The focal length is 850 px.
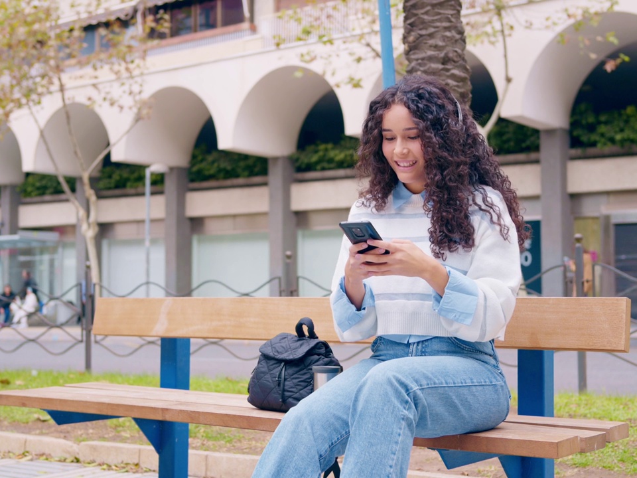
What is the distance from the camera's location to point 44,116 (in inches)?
1115

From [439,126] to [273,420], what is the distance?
1.21 m

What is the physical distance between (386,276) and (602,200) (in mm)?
19583

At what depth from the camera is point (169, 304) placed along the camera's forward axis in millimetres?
4194

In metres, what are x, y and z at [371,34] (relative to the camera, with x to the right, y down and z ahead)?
(1.22, -4.72, 19.67)

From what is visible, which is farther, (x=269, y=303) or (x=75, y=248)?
(x=75, y=248)

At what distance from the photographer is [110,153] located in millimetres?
31369

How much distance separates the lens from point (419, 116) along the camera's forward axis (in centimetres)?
305

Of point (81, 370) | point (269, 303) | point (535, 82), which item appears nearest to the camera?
point (269, 303)

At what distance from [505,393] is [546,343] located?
0.28 meters

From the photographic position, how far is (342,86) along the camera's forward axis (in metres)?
21.9

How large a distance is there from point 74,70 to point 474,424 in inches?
1108

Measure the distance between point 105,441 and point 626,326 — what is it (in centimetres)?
404

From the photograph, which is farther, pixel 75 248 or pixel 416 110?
pixel 75 248

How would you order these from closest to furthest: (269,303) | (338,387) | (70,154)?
(338,387), (269,303), (70,154)

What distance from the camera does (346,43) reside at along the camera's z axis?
69.1 ft

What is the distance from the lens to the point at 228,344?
57.0 ft

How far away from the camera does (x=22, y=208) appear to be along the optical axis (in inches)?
1287

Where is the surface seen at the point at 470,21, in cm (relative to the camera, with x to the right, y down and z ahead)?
(338, -485, 1904)

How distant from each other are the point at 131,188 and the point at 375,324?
1091 inches

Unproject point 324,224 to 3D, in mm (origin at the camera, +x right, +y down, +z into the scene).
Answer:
(171, -454, 25924)

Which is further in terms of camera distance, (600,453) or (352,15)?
(352,15)

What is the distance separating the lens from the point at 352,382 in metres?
2.86
